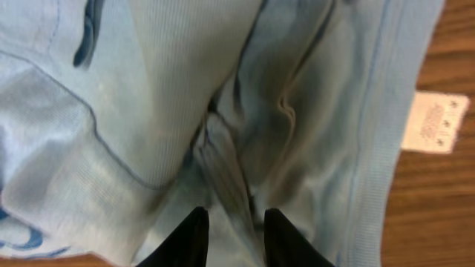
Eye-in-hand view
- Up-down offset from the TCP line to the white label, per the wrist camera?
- Up by 3.7 cm.
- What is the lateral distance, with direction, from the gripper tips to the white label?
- Right by 9.0 cm.
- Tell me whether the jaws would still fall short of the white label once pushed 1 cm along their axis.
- Yes.
